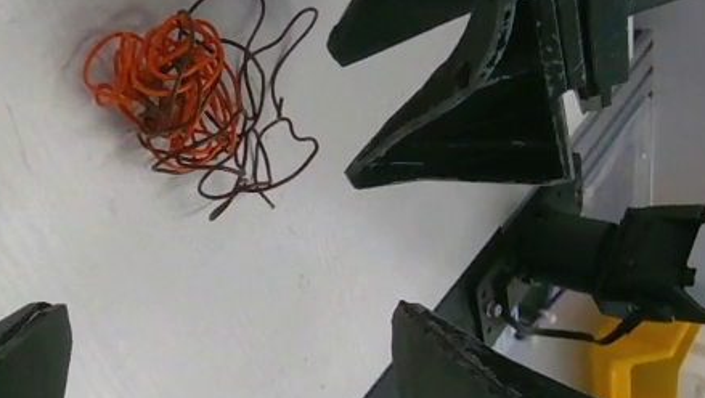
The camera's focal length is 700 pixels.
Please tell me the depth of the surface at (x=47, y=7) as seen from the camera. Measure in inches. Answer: about 9.3 inches
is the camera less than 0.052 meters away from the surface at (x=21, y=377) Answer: no
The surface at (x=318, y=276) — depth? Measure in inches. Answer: about 15.6 inches
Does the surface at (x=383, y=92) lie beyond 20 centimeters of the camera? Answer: yes
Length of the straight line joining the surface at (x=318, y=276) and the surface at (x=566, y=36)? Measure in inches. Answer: about 8.9 inches
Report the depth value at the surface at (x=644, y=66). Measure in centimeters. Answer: about 79.5 centimeters
